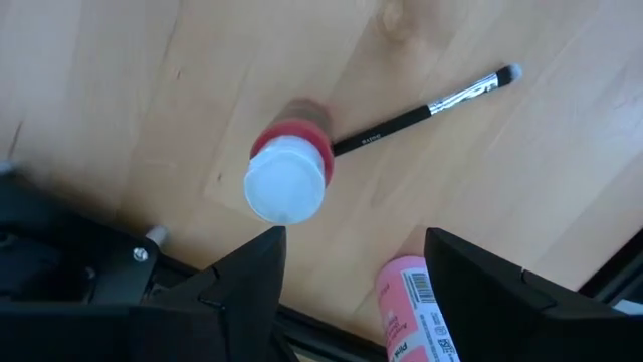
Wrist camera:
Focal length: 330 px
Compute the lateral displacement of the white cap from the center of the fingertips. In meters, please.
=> Should be 0.023 m left.
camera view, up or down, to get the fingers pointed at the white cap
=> Up, in its own frame.
